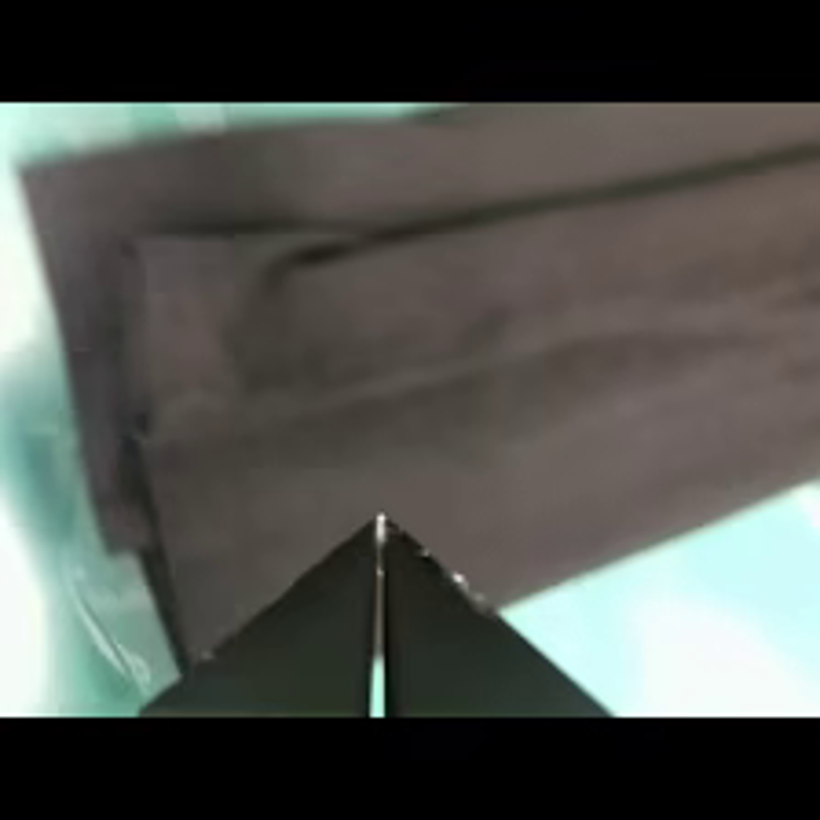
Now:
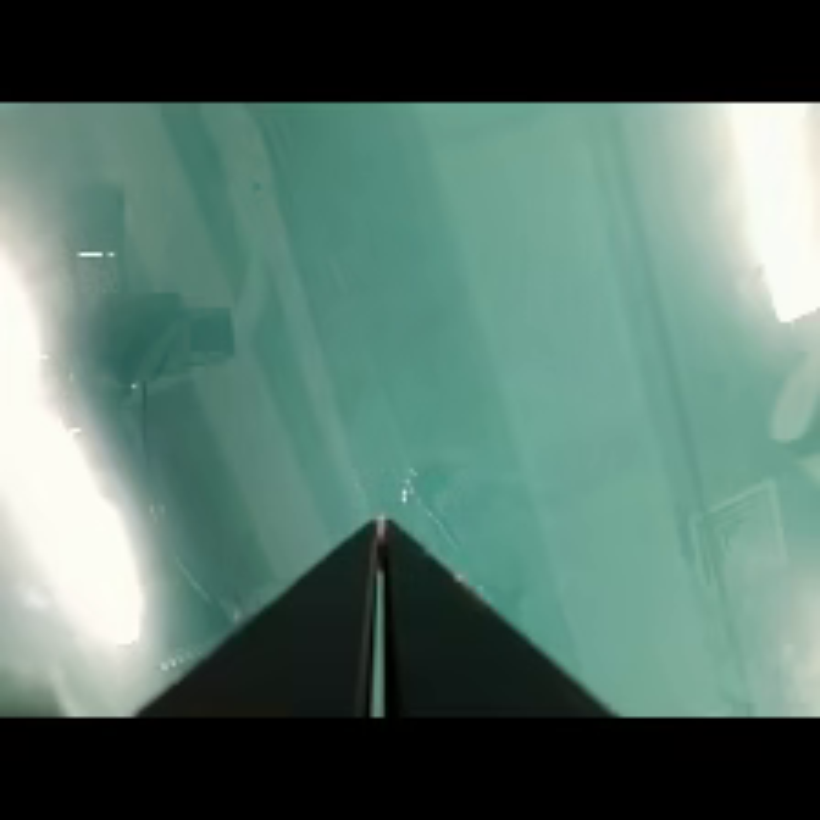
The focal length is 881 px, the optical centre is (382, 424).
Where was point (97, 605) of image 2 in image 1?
out of view
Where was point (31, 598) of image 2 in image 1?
out of view
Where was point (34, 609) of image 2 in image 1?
out of view
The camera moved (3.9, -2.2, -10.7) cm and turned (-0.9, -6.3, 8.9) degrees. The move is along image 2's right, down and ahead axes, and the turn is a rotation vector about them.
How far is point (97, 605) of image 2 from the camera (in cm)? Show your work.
Same point in image 1: out of view, so can't triangulate
Depth by eye ≈ 36.3 cm
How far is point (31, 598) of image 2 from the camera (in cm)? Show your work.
Same point in image 1: out of view, so can't triangulate
Depth by eye ≈ 35.7 cm
